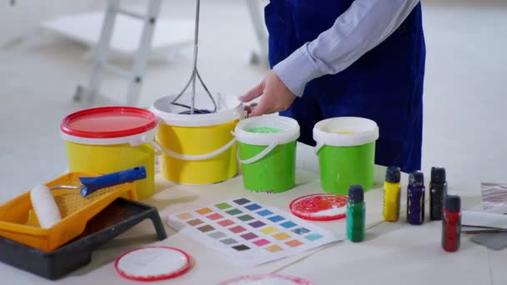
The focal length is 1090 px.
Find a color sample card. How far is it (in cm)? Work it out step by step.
Position in the image: (249, 231)
Edge pixels: (168, 221), (339, 239)
Size in pixels = sqrt((339 - 168)^2 + (239 - 221)^2) = 172 px
Physical size ≈ 31.7 cm
Depth = focal length * physical size / size in pixels = 1090 * 31.7 / 172 = 200.9 cm
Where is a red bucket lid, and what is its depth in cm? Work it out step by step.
Position in the image: (108, 122)
Edge pixels: (60, 125), (156, 119)
Size in pixels = sqrt((156 - 60)^2 + (125 - 119)^2) = 96 px
Physical size ≈ 19.2 cm
Depth = focal length * physical size / size in pixels = 1090 * 19.2 / 96 = 218.0 cm
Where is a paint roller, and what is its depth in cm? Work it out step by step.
Position in the image: (85, 189)
Edge pixels: (33, 209), (144, 167)
Size in pixels = sqrt((144 - 33)^2 + (209 - 167)^2) = 119 px
Physical size ≈ 21.5 cm
Depth = focal length * physical size / size in pixels = 1090 * 21.5 / 119 = 196.9 cm
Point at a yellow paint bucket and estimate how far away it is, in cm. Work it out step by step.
Position in the image: (112, 142)
Edge pixels: (60, 126), (154, 156)
Size in pixels = sqrt((154 - 60)^2 + (156 - 126)^2) = 99 px
Physical size ≈ 19.2 cm
Depth = focal length * physical size / size in pixels = 1090 * 19.2 / 99 = 211.4 cm
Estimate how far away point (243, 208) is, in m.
2.10
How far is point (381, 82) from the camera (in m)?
2.38
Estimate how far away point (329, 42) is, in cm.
220.0
